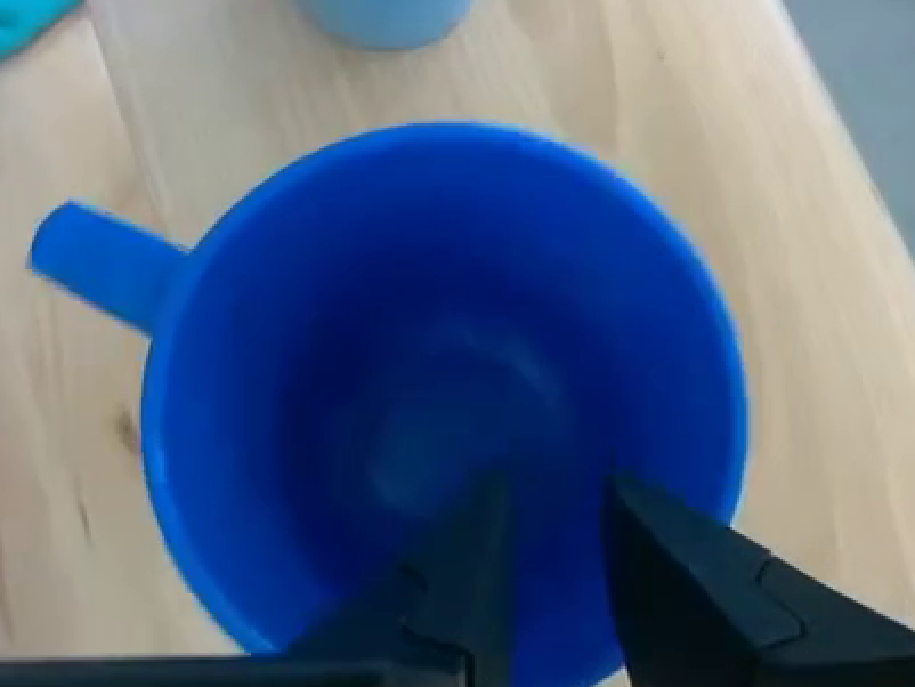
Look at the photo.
measured depth of the royal-blue mug at column 441, row 393: 15.4 cm
the royal-blue mug at column 441, row 393 L-R distance from jaws: left: 2.3 cm
